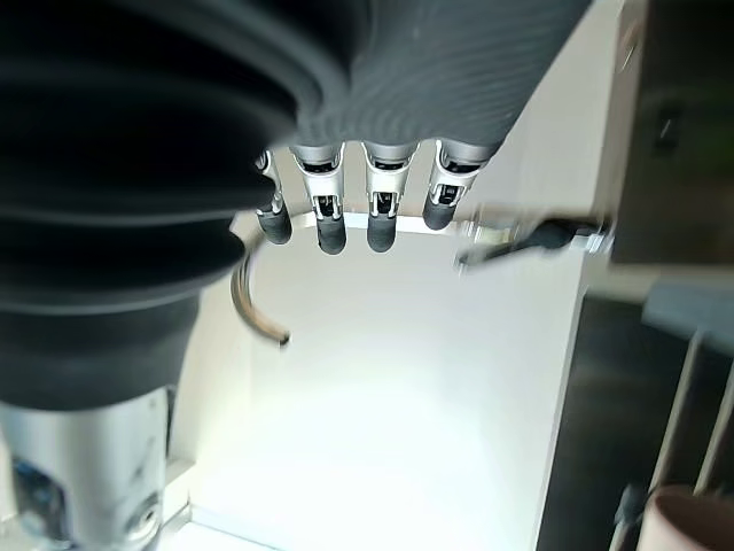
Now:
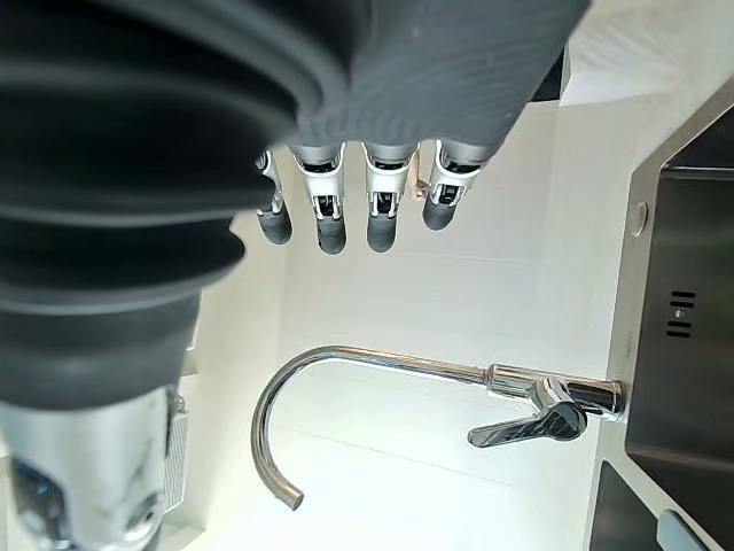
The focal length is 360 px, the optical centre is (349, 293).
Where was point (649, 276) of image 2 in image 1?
[638, 120]
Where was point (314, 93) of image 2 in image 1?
on the gripper
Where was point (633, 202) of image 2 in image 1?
[622, 56]
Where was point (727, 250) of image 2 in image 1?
[713, 88]
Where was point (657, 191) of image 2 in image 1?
[647, 31]
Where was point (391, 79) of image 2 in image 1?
on the gripper
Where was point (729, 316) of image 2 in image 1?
[713, 154]
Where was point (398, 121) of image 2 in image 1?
on the gripper
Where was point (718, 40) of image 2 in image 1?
out of view
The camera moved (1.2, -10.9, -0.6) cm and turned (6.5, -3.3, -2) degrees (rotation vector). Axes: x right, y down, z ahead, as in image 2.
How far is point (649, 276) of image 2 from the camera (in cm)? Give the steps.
Match in image 1: (638, 120)
Lens distortion: small
With the camera's turn undone = (638, 120) rotated by (-6.5, 3.3, 2) degrees = (664, 171)
Shift in y = 171 - 276 = -105 px
Pixels from centre = 171 - 293 = -122 px
Depth = (focal length * move down - pixels from centre * move ahead) / shift = (360 * (-10.9) - (-122) * (-0.6)) / (-105) = (-3924 - 73.2) / (-105) = -3997.2 / (-105) = 38.1 cm
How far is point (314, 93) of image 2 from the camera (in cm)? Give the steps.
Match in image 1: it moves with the camera, so can't triangulate
Depth by eye: about 6.3 cm
